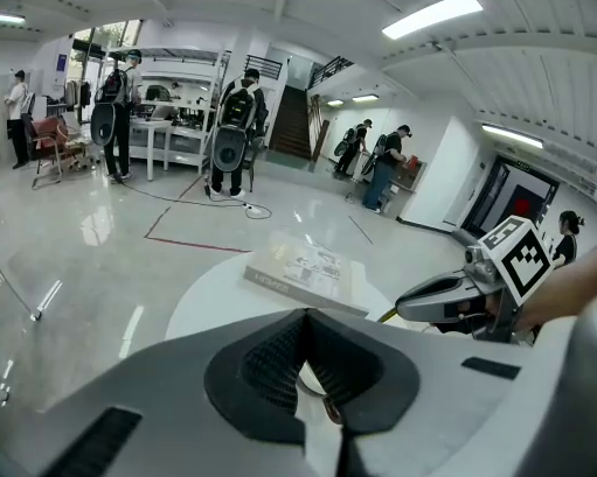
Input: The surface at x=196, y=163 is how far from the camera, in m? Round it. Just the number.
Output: 2.39
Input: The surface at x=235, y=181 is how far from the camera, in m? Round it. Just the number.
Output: 2.02
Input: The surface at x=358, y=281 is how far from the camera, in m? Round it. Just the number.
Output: 0.41
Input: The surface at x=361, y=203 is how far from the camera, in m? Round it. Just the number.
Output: 3.60
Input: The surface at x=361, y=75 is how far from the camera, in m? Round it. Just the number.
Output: 2.85
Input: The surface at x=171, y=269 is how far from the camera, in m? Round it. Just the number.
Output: 1.05
